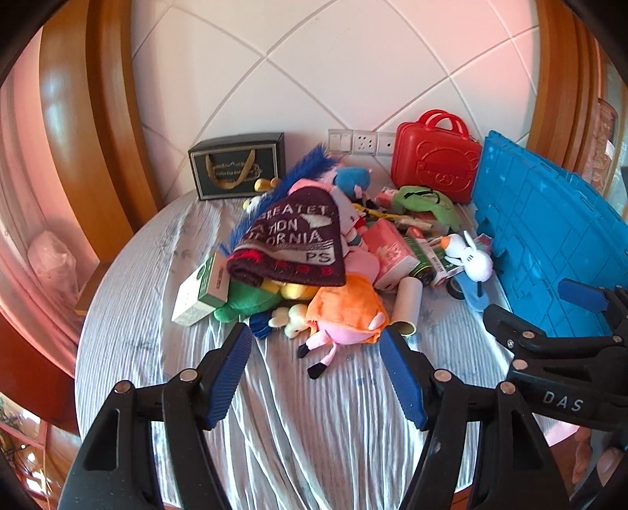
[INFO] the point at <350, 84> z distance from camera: 57.3 cm
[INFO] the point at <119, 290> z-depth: 43.3 cm
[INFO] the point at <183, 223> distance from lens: 60.2 cm
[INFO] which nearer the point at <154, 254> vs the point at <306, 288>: The point at <306, 288>
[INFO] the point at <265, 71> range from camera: 52.8 cm
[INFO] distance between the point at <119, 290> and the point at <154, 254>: 13.3 cm
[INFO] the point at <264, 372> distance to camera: 32.5 cm
